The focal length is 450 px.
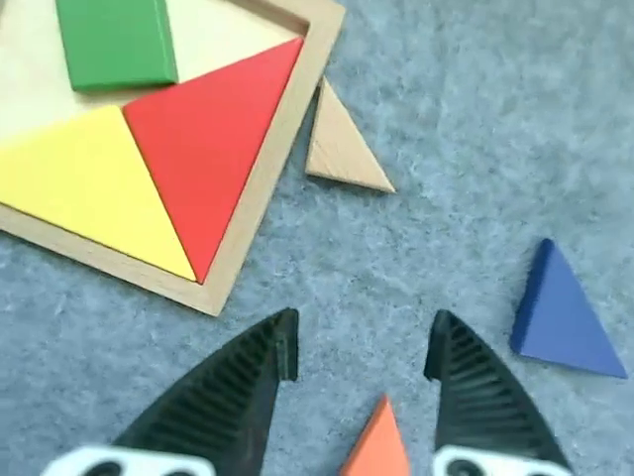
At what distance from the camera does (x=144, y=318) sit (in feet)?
0.57

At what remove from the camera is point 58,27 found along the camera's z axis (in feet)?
0.52

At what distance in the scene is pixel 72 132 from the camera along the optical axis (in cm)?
15.5

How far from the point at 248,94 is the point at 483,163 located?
0.301ft

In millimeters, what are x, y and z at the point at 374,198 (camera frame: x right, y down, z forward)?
(18, -15, 172)

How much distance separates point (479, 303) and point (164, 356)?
0.417 feet

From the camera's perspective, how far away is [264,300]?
17.6 cm

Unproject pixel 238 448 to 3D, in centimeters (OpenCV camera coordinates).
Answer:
(-1.6, 3.7, 8.0)

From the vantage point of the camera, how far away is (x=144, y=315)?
6.86 inches

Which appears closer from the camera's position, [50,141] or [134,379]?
[50,141]

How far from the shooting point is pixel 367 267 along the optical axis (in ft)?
0.58

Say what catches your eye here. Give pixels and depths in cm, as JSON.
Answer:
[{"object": "dark blue triangle", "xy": [566, 317], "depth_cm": 17.4}, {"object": "plain wooden triangle", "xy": [341, 152], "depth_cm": 16.0}]

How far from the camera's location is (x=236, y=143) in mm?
158

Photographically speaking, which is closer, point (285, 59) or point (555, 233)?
point (285, 59)

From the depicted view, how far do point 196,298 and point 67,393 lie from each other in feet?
0.22

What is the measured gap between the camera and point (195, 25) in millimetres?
159

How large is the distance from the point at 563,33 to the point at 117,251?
18.3cm
